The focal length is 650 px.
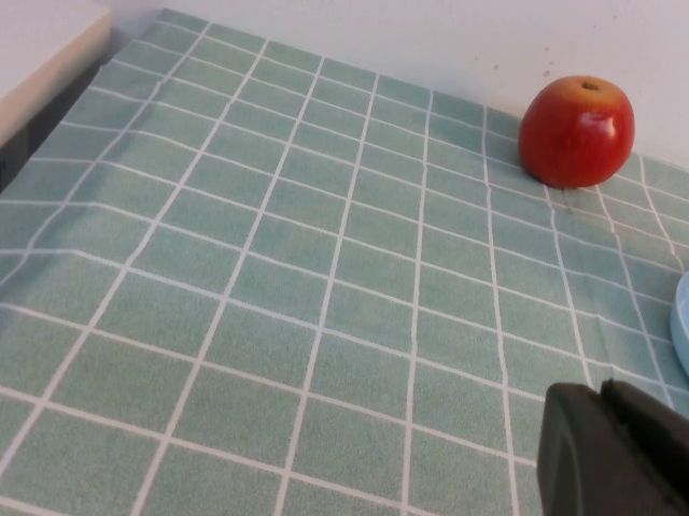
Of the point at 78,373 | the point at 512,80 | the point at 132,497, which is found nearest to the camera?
the point at 132,497

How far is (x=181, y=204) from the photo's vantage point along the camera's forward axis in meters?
0.353

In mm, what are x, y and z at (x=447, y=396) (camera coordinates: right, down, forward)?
(46, 61, 302)

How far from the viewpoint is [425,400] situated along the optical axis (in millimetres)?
296

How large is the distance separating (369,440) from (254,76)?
316 millimetres

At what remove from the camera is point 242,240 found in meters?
0.345

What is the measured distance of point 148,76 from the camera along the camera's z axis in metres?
0.449

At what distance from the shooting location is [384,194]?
0.419 metres

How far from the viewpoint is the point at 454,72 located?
550mm

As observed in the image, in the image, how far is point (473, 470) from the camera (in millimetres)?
274

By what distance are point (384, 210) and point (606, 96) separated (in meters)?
0.185

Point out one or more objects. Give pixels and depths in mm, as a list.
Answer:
- bright red apple (576,131): 456 mm

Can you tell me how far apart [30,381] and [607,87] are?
1.345 ft

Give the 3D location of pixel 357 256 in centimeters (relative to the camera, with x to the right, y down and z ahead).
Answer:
(0.6, -0.4, 36.2)

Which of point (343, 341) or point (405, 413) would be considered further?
point (343, 341)

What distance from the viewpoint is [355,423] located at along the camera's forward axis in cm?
27.5

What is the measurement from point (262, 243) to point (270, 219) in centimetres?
2.2
